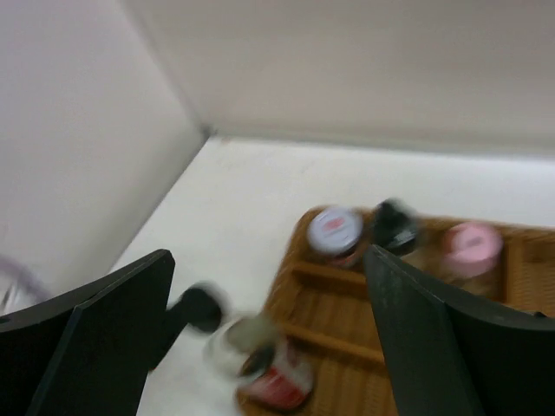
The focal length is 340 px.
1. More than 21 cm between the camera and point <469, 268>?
Yep.
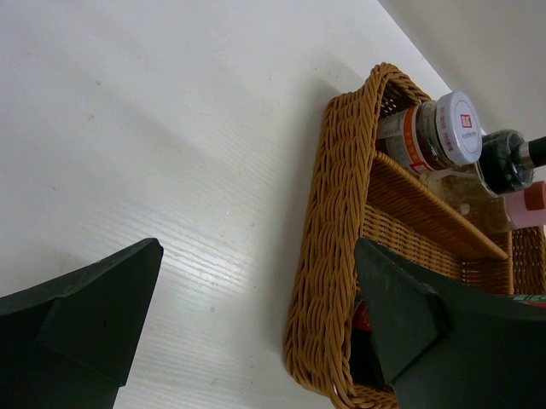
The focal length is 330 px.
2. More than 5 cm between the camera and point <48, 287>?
Yep.
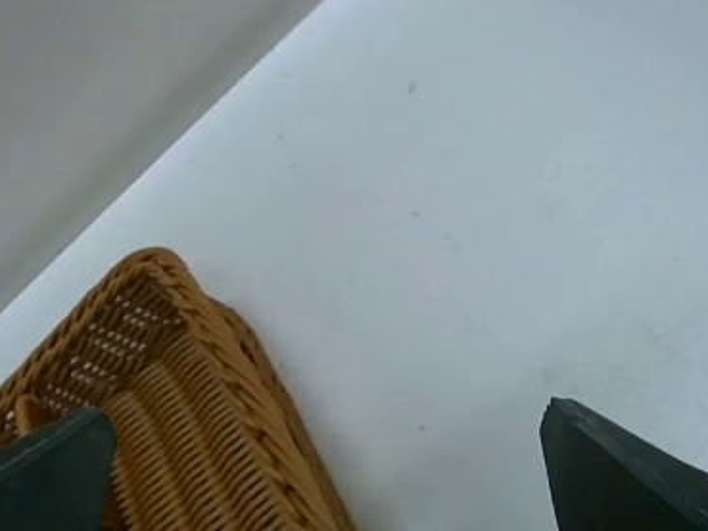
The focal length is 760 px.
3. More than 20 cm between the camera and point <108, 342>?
Yep.
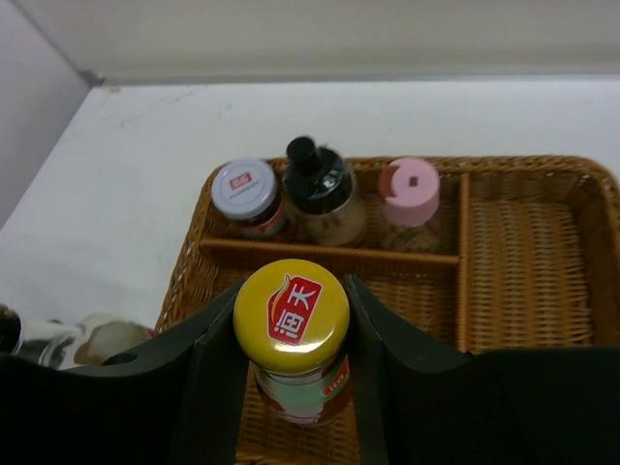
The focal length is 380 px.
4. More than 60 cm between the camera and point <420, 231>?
Nope.
